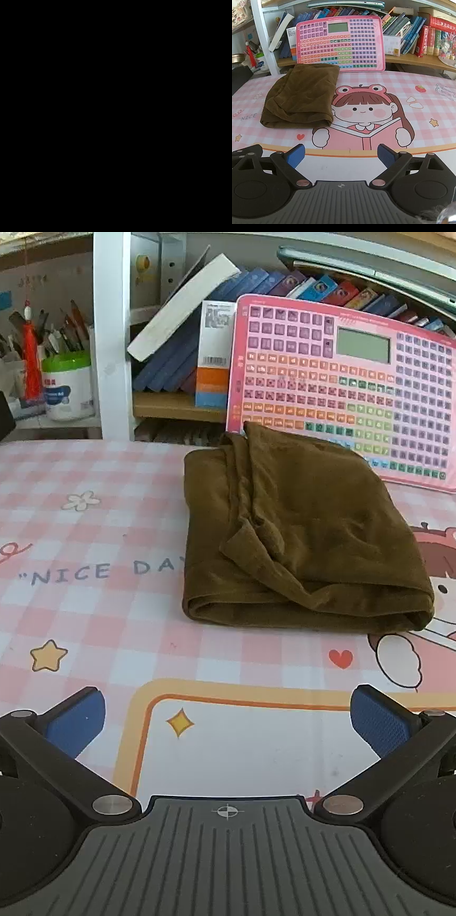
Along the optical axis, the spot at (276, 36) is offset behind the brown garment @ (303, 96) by 114 mm.
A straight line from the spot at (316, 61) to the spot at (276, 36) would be 198 mm long.
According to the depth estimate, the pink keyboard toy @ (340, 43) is 400 mm from the camera.
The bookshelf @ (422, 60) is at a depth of 424 mm.
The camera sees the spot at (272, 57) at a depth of 449 mm.
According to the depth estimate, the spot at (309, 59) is 421 mm from the camera.
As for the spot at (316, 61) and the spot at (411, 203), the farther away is the spot at (316, 61).
